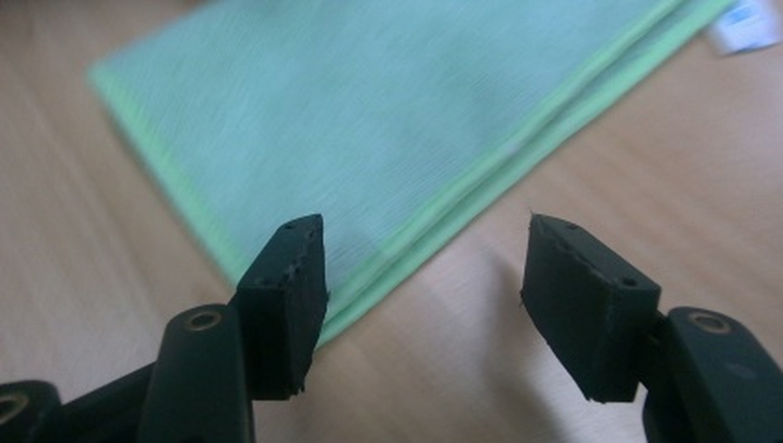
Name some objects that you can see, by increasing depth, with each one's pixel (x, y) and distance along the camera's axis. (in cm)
green cloth: [397, 122], 13.8 cm
white plastic wrapper: [748, 24], 15.2 cm

